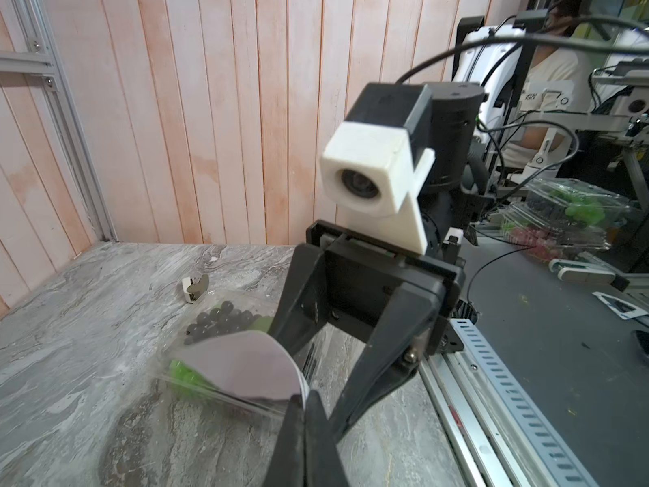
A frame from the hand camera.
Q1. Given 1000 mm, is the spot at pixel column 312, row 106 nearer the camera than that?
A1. Yes.

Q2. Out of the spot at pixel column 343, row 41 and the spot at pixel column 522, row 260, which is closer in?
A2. spot at pixel column 343, row 41

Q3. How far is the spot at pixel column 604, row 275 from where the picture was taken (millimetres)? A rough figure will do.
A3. 620

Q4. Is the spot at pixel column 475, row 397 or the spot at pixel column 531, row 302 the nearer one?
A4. spot at pixel column 475, row 397

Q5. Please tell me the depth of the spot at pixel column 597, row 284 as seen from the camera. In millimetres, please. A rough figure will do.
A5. 625

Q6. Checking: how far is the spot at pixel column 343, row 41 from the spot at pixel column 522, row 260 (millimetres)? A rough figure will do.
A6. 637

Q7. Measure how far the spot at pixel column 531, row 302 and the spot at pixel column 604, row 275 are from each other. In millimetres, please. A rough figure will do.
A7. 203

